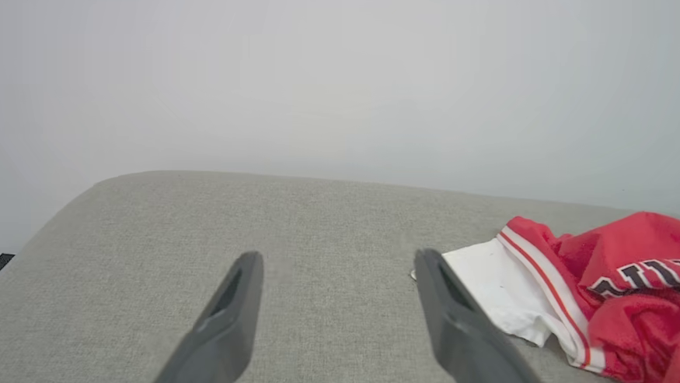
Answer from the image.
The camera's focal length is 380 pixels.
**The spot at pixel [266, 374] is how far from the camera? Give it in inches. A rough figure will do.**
Depth: 10 in.

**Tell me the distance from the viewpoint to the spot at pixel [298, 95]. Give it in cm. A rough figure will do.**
58 cm.

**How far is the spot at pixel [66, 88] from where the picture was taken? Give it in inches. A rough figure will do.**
Close to 22 in.

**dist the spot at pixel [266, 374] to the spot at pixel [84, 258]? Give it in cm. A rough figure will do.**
I get 22 cm.

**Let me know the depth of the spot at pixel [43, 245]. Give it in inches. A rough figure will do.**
Its depth is about 14 in.

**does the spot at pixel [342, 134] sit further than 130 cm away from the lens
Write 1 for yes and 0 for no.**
0

